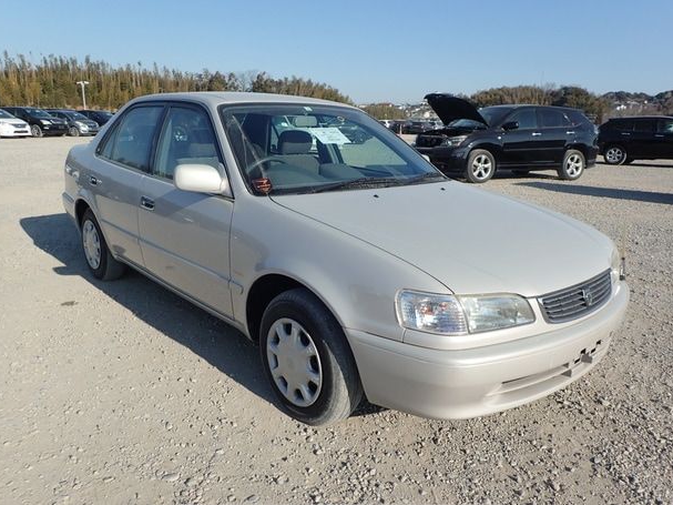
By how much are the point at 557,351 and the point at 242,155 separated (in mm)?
1936

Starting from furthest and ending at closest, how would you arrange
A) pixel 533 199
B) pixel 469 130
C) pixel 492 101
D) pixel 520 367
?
pixel 492 101 > pixel 469 130 > pixel 533 199 > pixel 520 367

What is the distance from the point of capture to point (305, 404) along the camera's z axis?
271cm

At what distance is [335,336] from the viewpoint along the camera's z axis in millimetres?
2463

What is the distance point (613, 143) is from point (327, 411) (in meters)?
17.9

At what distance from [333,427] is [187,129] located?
206 cm

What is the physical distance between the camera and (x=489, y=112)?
1191 centimetres

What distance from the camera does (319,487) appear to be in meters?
2.33

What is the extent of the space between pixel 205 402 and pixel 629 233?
236 inches

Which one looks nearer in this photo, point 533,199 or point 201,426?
point 201,426

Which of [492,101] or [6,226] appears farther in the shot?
[492,101]

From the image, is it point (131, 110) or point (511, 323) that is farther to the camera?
point (131, 110)

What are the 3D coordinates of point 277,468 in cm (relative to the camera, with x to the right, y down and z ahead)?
(-26, 96, 244)

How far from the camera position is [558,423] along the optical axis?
278 cm

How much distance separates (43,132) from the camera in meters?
26.8

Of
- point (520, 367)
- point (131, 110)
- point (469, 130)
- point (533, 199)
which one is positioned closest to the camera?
point (520, 367)

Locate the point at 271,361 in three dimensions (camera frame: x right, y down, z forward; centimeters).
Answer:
(-34, 57, 288)

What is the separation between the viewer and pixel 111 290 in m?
4.61

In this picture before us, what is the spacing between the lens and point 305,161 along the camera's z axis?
337 centimetres

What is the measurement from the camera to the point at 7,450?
2.53 meters

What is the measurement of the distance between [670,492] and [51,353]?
3427 mm

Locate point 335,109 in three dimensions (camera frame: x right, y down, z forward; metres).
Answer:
(-0.01, -1.03, 3.97)

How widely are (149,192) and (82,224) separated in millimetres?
1680
